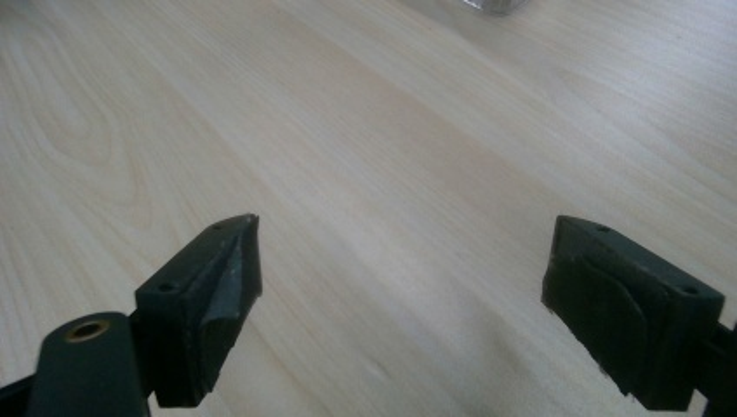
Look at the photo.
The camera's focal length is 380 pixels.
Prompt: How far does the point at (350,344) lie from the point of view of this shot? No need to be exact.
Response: 5 in

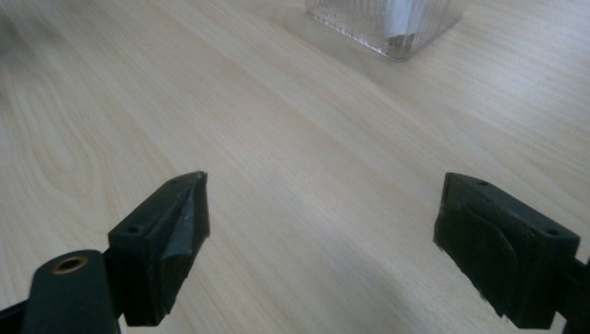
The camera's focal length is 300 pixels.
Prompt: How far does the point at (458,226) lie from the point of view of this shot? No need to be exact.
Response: 3 in

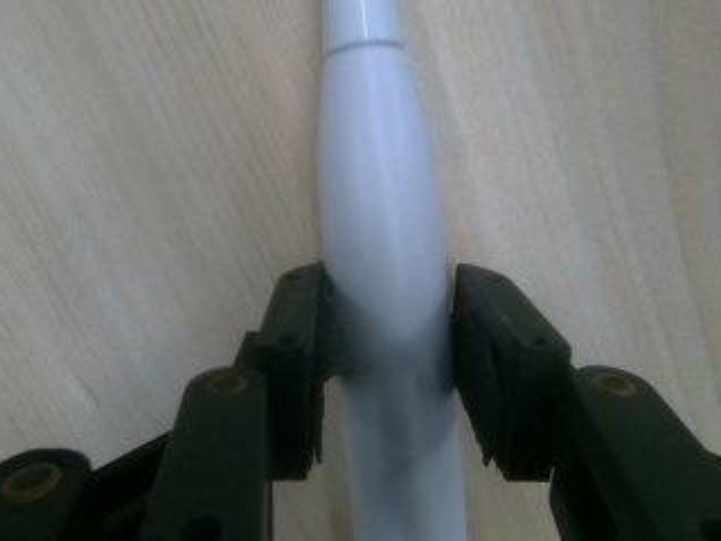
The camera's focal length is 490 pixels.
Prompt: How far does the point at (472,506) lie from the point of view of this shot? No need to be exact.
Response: 5 in

